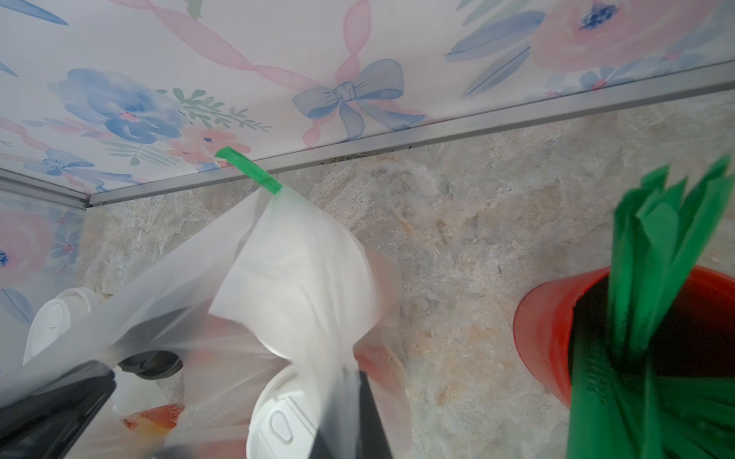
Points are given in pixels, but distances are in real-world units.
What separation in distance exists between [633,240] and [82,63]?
494mm

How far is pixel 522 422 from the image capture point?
290 mm

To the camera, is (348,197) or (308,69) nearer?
(308,69)

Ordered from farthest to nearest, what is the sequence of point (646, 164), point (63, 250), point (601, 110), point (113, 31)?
1. point (63, 250)
2. point (601, 110)
3. point (646, 164)
4. point (113, 31)

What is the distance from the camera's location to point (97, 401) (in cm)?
11.8

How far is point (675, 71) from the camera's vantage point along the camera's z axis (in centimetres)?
32.1

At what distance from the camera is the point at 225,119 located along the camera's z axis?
0.389 metres

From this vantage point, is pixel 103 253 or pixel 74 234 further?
pixel 74 234

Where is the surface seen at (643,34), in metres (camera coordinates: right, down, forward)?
(0.267, -0.176, 0.281)

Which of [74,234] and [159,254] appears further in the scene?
[74,234]

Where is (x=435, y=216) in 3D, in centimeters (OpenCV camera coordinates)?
(8.4, -1.6, 35.7)

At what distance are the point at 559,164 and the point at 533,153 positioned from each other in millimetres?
29

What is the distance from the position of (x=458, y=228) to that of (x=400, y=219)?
7.3 cm

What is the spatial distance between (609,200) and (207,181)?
578 millimetres

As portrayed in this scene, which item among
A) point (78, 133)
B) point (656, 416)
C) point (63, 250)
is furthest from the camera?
point (63, 250)

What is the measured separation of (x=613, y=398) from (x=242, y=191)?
48.8 centimetres

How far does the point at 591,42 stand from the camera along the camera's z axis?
11.33 inches

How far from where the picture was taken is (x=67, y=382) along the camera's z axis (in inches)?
4.21

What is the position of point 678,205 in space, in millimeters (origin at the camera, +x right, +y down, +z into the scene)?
(122, -9, 116)

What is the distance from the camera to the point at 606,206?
304 mm

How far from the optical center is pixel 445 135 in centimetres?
37.7

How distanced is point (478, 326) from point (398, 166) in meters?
0.209

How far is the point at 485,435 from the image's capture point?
0.973ft
